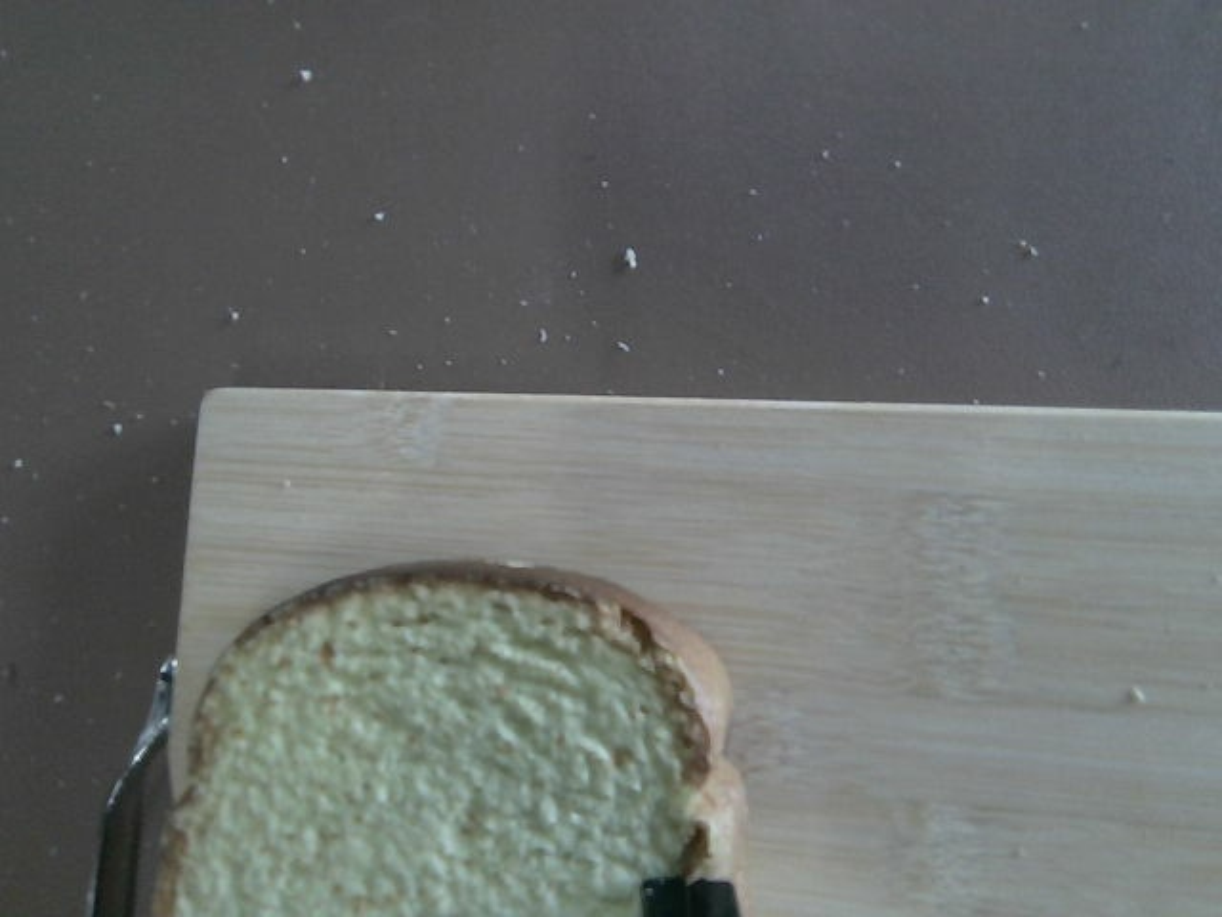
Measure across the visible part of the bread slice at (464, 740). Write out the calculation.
Actual size: about 10.0 cm
Endpoints: (191, 740), (722, 740)
Size in the image = 722 - 191 = 531 px
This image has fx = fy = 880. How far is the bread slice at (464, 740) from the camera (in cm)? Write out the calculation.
Distance from the camera = focal length * actual size / size in the image = 880 * 10.0 / 531 = 16.6 cm
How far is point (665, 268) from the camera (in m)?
0.20
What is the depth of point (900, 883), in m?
0.17
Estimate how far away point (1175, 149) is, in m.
0.18
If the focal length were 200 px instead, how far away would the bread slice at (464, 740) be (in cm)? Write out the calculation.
Distance from the camera = focal length * actual size / size in the image = 200 * 10.0 / 531 = 3.8 cm
